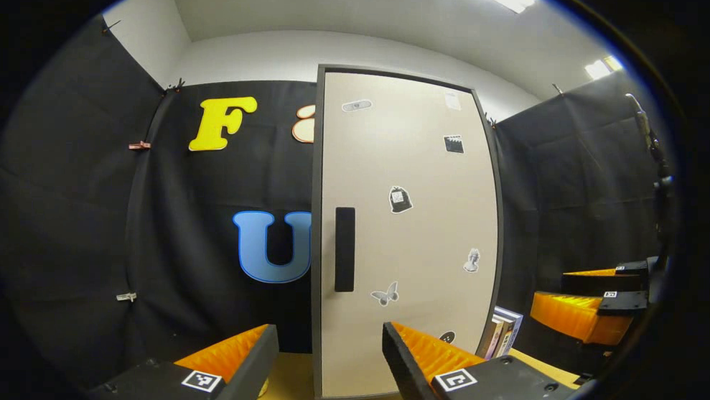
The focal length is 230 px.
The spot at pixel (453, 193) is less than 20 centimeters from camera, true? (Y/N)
N

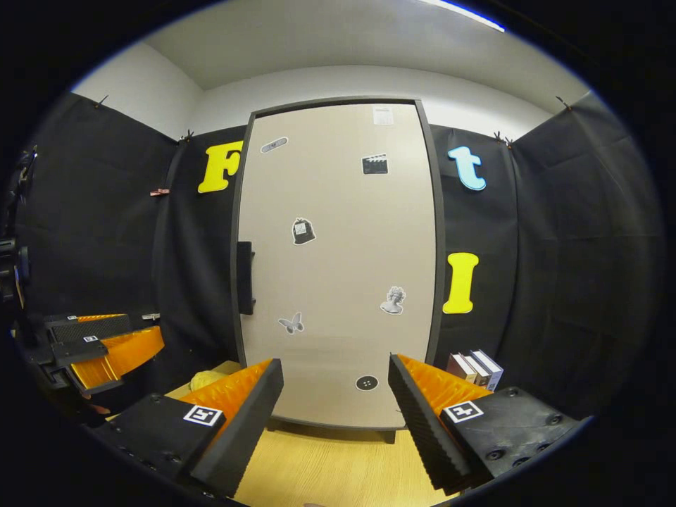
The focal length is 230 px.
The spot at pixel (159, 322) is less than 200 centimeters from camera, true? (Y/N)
Y

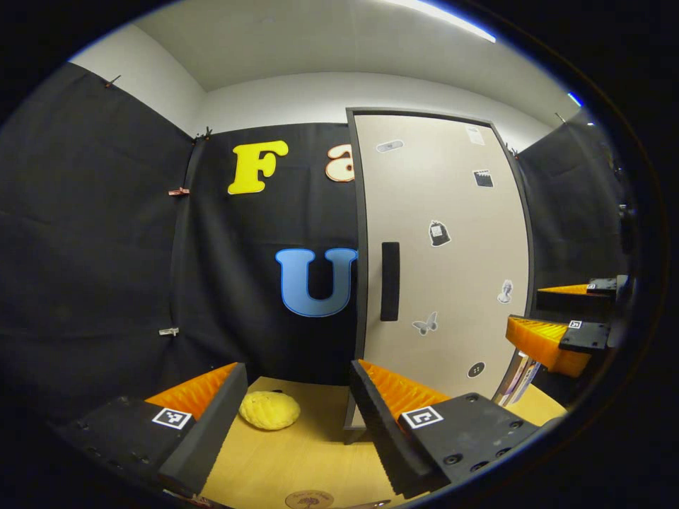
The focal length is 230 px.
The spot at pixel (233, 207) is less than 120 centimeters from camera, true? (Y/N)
Y

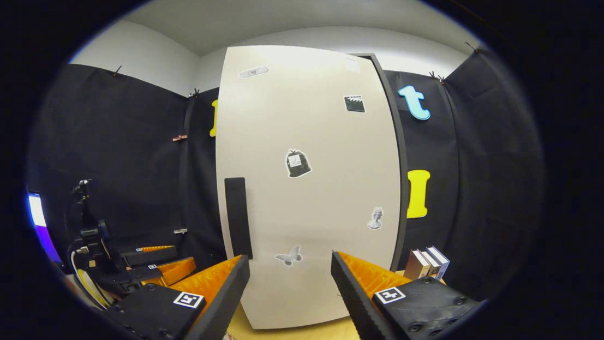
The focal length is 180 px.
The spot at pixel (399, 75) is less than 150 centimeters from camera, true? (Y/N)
Y

